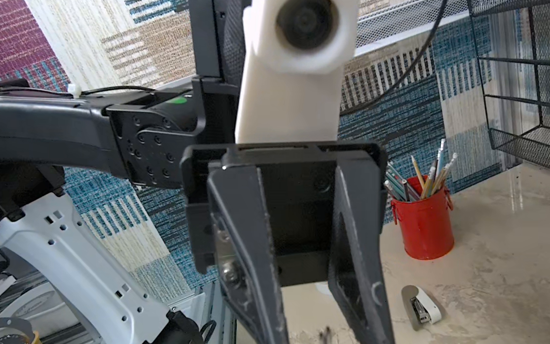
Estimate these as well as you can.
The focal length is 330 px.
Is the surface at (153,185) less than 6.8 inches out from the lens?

no

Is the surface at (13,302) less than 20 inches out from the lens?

no

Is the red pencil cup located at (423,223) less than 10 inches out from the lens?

no

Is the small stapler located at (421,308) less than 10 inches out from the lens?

no

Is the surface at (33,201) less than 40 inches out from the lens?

yes

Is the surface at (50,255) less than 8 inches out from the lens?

no

